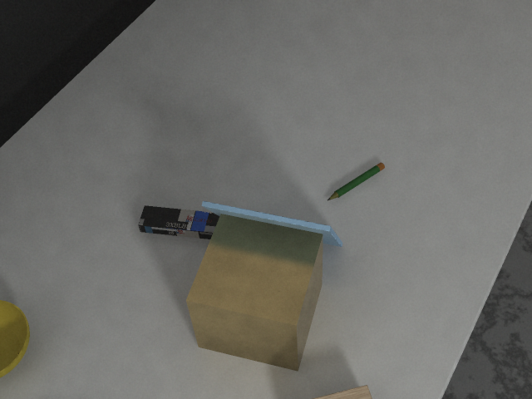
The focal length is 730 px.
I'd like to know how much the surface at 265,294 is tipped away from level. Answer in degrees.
0
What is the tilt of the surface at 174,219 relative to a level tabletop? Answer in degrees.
0
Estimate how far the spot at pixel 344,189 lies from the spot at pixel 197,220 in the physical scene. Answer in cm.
18
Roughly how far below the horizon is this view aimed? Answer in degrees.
51
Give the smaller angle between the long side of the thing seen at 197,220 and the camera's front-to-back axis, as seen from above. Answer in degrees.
77
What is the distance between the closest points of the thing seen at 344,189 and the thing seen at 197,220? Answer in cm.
13
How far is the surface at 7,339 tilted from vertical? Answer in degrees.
90
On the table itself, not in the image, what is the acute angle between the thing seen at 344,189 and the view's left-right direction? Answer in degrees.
37
